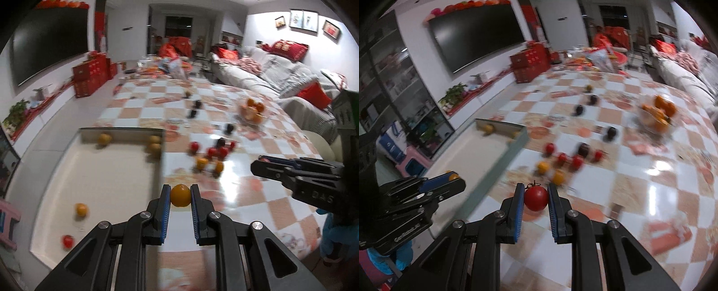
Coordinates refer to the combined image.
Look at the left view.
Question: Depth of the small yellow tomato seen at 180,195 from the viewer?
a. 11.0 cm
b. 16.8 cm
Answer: a

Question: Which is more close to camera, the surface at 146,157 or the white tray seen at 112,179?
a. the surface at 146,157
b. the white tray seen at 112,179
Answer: b

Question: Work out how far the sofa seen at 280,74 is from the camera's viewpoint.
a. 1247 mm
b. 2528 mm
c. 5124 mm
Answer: a

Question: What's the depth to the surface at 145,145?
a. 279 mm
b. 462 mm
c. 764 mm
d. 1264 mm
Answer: a

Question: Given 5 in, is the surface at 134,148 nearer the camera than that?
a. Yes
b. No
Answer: b

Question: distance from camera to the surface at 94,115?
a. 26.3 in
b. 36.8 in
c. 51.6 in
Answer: c

